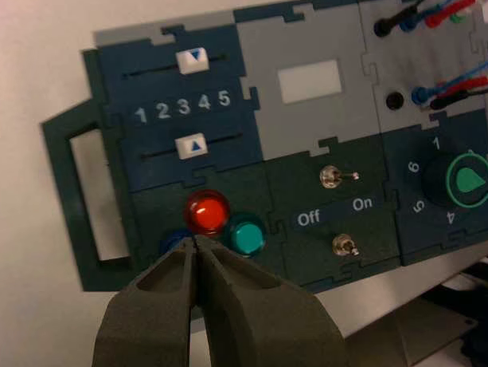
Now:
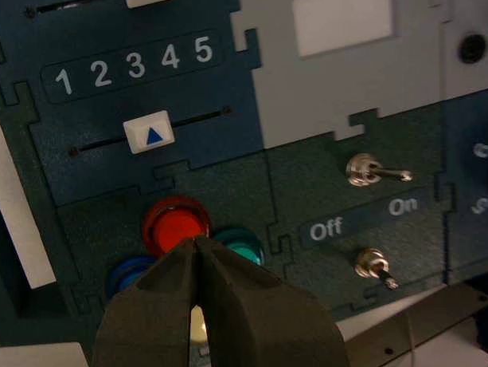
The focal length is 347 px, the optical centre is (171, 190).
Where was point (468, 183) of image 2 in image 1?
[407, 190]
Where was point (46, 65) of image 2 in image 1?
[132, 105]
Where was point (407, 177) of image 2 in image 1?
[356, 177]
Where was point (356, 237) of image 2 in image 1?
[331, 225]
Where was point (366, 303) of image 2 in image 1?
[344, 277]
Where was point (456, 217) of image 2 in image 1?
[402, 214]
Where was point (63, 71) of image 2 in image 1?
[141, 109]
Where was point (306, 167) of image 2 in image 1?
[292, 173]
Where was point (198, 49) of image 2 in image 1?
[221, 97]
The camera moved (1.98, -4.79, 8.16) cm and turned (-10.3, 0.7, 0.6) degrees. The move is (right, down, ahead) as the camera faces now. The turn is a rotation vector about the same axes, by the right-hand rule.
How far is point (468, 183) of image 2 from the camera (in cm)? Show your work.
In image 1: (407, 190)
Lens distortion: small
Without the rotation = (407, 190) rotated by (10.3, -0.7, -0.6) degrees = (404, 125)
Shift in x = 404 − 468 = -64 px
Pixels from centre = 404 − 171 = 233 px
Depth = (focal length × move right − pixels from centre × move ahead) / shift = (347 × 1.98 − 233 × 8.16) / (-64) = (687.06 − 1901.28) / (-64) = -1214.22 / (-64) = 19.0 cm
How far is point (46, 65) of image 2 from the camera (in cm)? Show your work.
In image 1: (132, 105)
Lens distortion: small
Without the rotation = (132, 105) rotated by (10.3, -0.7, -0.6) degrees = (124, 35)
Shift in x = 124 − 46 = 78 px
Pixels from centre = 124 − 171 = -47 px
Depth = (focal length × move right − pixels from centre × move ahead) / shift = (347 × 1.98 − (-47) × 8.16) / 78 = (687.06 − (-383.52)) / 78 = 1070.58 / 78 = 13.7 cm
